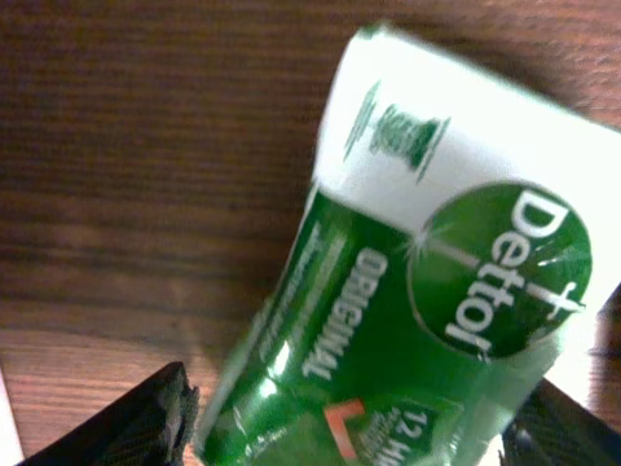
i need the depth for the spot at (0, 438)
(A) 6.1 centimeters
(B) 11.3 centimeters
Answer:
(B) 11.3 centimeters
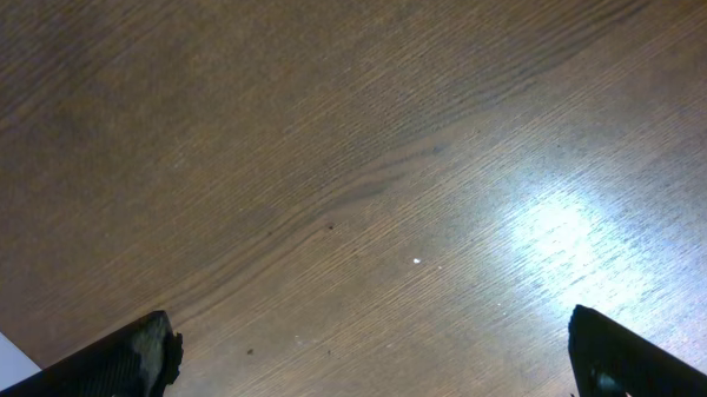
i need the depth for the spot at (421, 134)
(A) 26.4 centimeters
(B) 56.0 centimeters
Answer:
(A) 26.4 centimeters
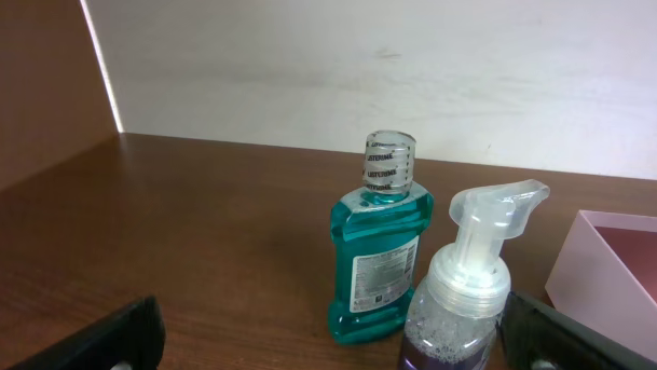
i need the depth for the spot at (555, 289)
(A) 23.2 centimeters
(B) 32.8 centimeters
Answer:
(B) 32.8 centimeters
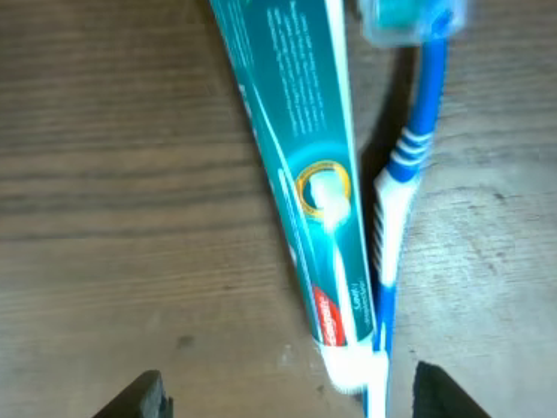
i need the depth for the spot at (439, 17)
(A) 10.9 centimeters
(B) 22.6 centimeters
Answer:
(A) 10.9 centimeters
